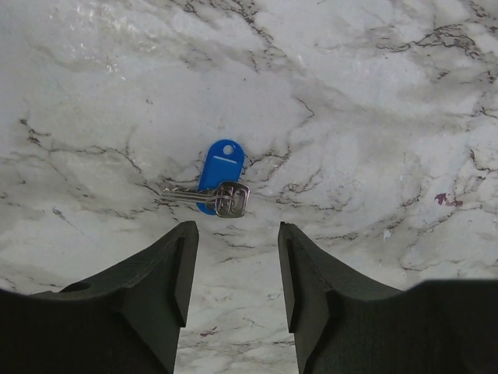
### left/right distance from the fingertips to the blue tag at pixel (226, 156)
left: 0.8 centimetres

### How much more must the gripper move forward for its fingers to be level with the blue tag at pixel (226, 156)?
approx. 5.1 centimetres

